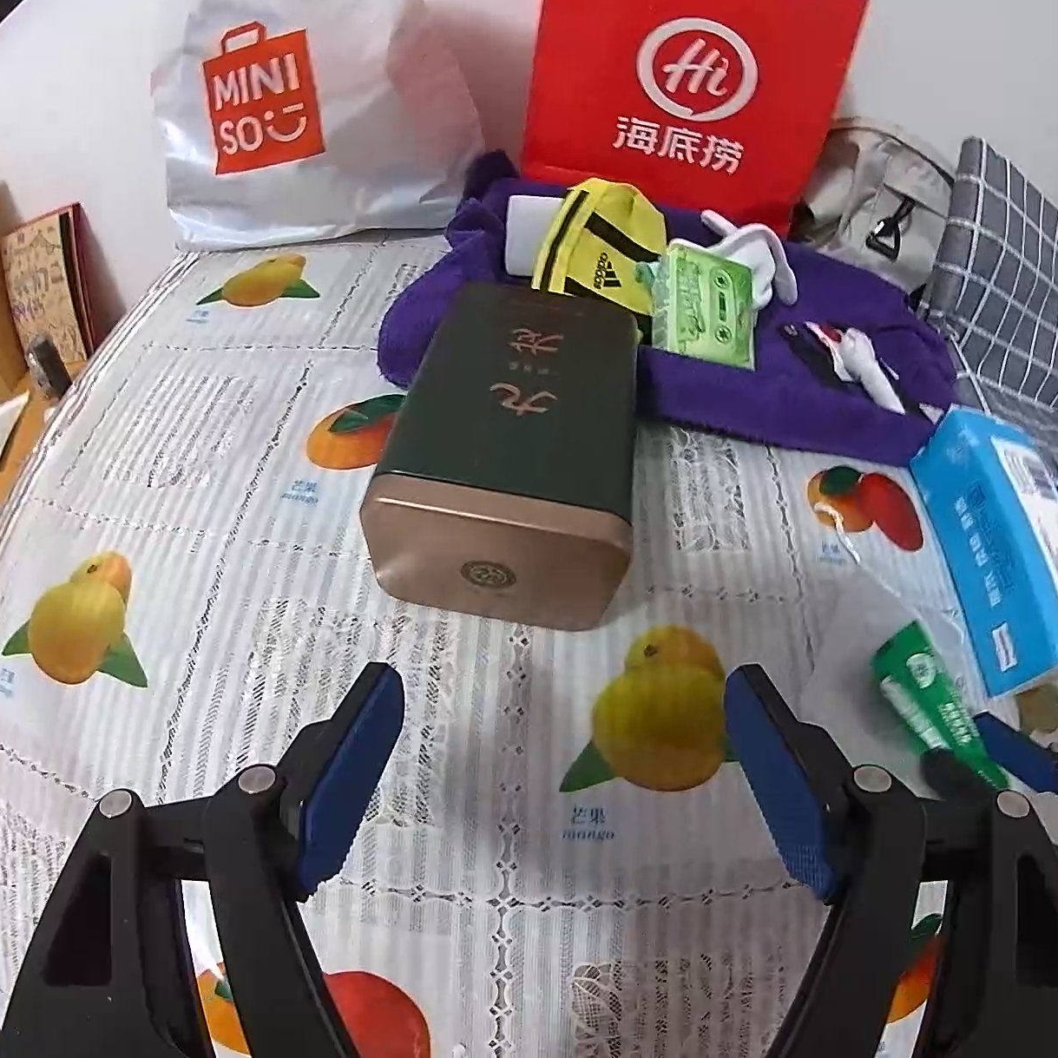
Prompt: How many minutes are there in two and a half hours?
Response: There are 150 minutes in two and a half hours.

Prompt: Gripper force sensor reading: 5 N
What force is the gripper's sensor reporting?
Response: 5 N

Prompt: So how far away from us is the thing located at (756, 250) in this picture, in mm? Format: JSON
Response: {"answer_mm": 293}

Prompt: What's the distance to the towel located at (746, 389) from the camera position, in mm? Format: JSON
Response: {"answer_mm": 243}

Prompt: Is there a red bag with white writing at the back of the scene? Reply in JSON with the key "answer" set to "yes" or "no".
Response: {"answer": "yes"}

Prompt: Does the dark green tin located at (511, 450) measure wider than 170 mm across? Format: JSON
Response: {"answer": false}

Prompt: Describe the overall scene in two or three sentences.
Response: A black gripper with blue pads is open over a surface covered with a fruit-patterned cloth. A dark tin with a coppery end lies in the middle, in front of a purple fabric item holding small objects. Shopping bags stand at the back, and a blue box and a green tube are on the right.

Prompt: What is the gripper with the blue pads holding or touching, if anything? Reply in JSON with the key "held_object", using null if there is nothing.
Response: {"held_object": null}

